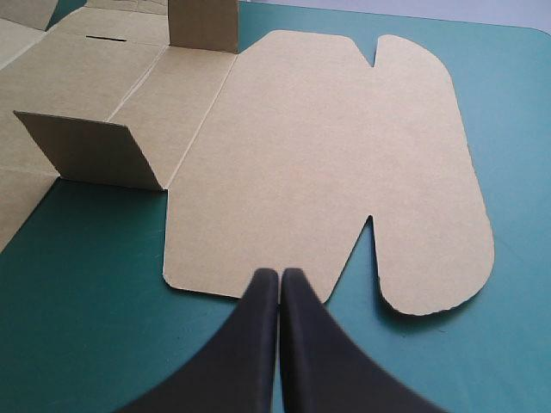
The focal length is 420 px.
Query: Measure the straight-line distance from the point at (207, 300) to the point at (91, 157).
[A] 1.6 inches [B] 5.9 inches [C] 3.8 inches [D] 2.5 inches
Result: [B]
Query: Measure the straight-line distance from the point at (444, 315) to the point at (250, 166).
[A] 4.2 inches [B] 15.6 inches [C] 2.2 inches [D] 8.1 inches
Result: [D]
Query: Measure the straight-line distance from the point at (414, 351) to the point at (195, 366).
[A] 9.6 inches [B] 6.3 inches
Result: [A]
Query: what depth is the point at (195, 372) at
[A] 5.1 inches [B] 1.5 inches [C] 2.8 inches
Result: [C]
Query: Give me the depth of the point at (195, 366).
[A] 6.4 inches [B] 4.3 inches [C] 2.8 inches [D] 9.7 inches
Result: [C]
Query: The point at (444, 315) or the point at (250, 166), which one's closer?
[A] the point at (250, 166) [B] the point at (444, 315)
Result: [B]
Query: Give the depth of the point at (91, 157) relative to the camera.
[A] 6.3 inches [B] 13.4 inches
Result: [B]
